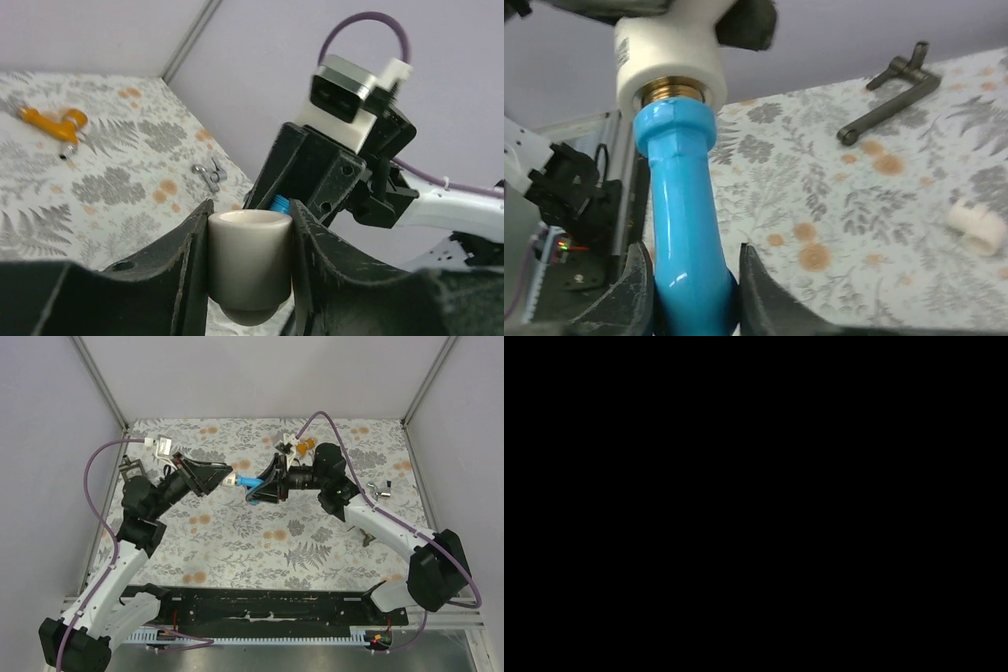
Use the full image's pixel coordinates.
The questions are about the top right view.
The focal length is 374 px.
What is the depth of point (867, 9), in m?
0.63
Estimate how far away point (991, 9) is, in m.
0.63
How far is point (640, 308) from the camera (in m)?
0.09
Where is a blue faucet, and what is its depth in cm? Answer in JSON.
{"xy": [685, 238], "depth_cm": 10.6}
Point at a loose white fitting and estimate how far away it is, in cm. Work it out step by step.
Pixel: (977, 226)
Edge pixels: (964, 240), (992, 211)
Size in pixels = √((992 − 964)² + (240 − 211)²) = 40 px
Actual size ≈ 4.3 cm
Distance = focal length × actual size ÷ size in pixels = 374 × 4.3 ÷ 40 = 40.2 cm
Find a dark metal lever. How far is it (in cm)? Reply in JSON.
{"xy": [900, 100], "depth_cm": 56.4}
